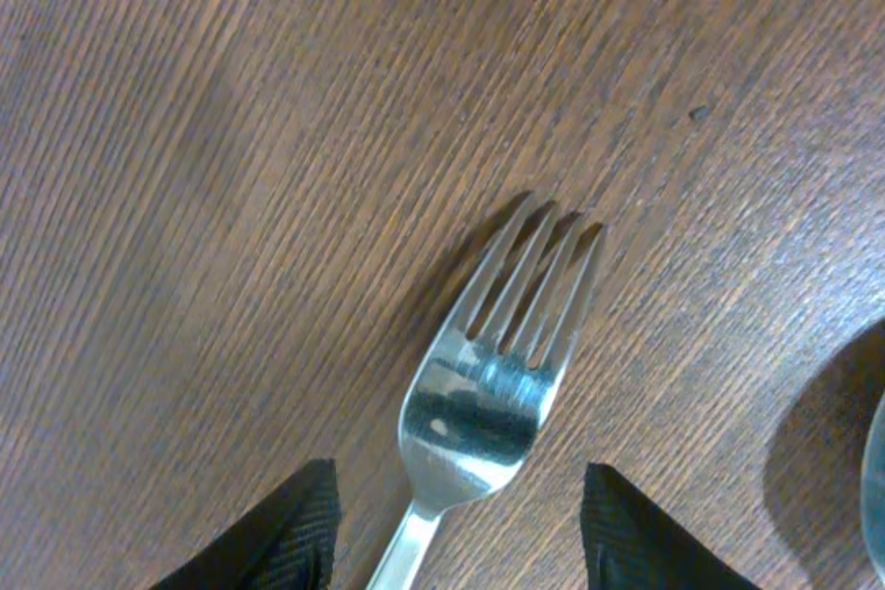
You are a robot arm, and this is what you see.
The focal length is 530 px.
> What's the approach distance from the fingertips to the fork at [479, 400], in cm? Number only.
2.5
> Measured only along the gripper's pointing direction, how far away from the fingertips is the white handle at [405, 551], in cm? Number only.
1.8
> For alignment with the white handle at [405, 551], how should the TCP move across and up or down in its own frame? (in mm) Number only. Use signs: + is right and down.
(-12, 38)
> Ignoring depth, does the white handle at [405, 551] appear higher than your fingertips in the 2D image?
no
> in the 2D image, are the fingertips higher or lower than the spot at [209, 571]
higher
